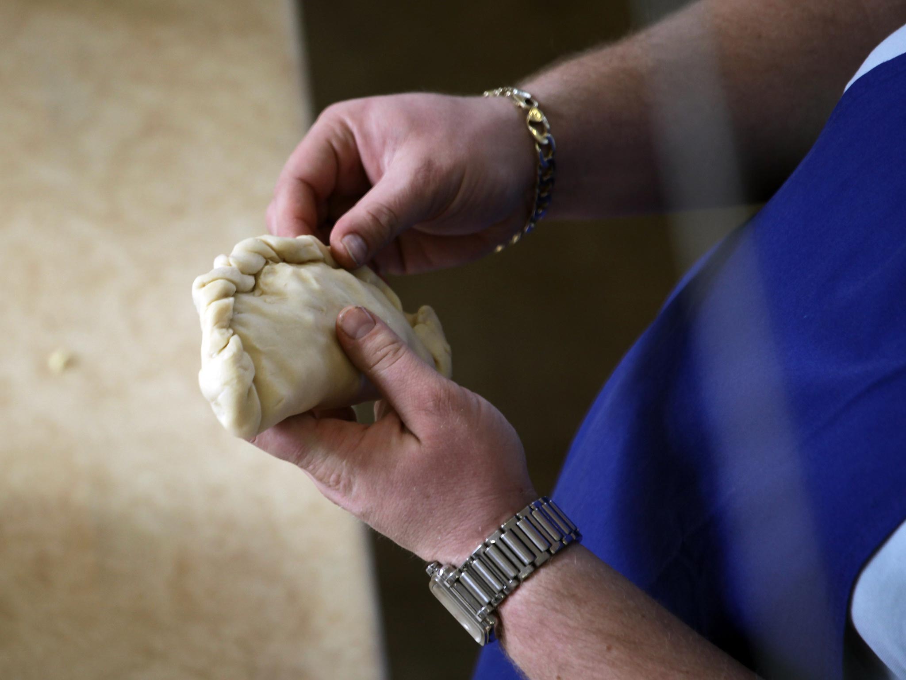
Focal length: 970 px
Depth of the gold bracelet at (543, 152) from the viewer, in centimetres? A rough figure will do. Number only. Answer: 57
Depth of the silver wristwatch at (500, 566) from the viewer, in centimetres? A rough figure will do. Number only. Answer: 41
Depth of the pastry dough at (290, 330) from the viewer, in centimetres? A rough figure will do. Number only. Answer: 45
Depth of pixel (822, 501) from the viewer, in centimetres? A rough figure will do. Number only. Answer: 38
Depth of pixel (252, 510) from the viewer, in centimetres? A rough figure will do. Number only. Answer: 83
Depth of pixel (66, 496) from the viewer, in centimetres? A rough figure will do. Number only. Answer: 77
